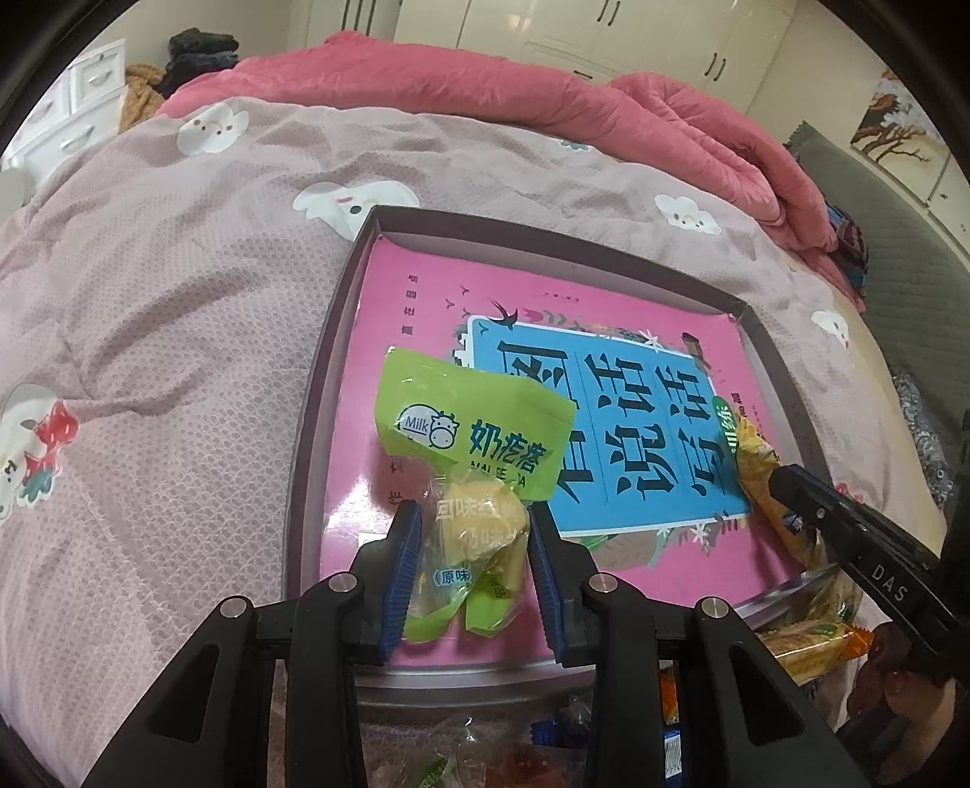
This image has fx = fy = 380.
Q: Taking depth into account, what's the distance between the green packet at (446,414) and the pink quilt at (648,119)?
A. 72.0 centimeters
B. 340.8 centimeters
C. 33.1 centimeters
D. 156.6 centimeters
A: A.
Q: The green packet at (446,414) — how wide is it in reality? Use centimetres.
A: 3.0 centimeters
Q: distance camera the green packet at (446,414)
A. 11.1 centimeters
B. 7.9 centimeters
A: A.
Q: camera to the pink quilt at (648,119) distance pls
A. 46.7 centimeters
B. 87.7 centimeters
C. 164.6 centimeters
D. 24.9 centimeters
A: A.
